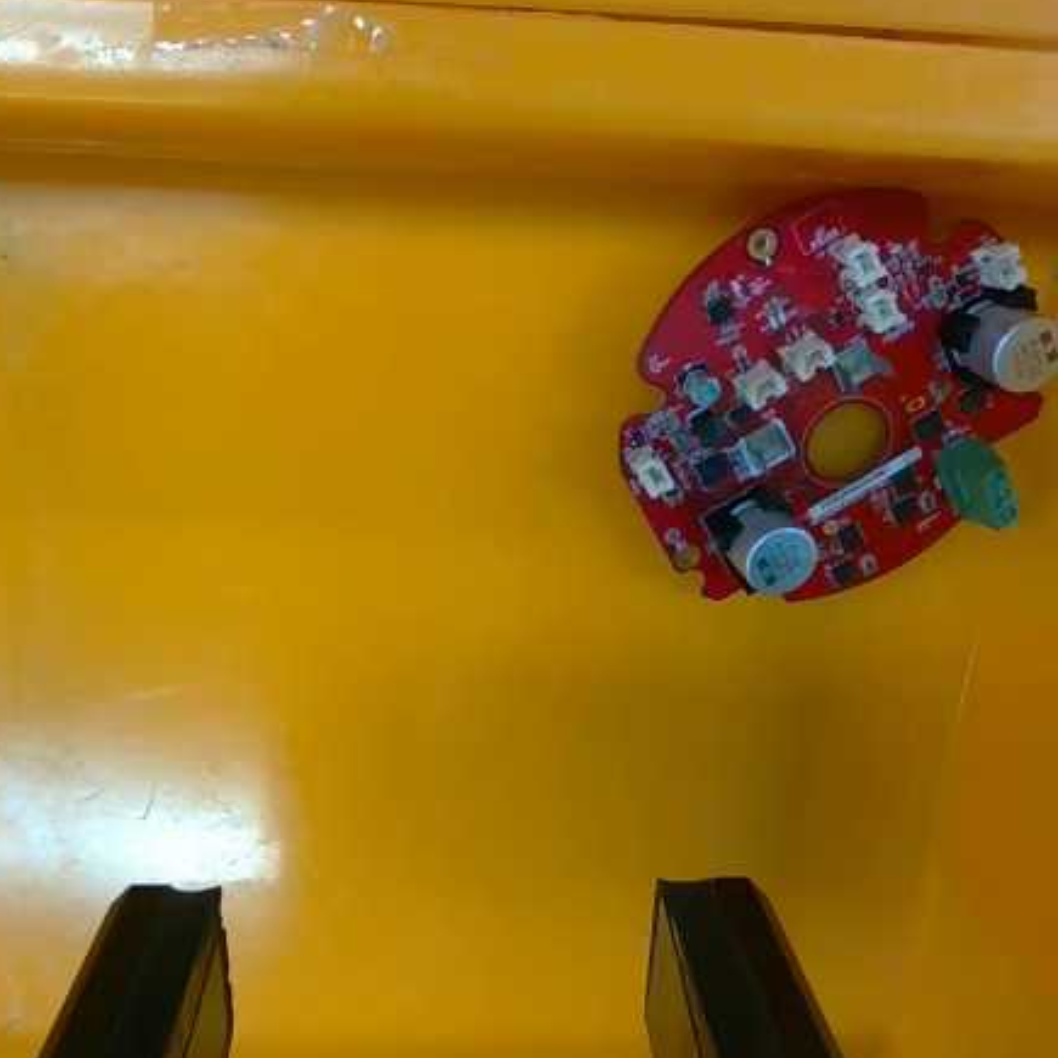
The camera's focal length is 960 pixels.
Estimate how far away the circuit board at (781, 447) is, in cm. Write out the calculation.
Actual size ~ 9.3 cm
Opposite edges: (679, 571), (972, 220)
Size in pixels = sqrt((972 - 679)**2 + (571 - 220)**2) = 457 px
Distance = focal length * actual size / size in pixels = 960 * 9.3 / 457 = 19.5 cm
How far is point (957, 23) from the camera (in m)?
0.13
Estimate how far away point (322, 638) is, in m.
0.22
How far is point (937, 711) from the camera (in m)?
0.23
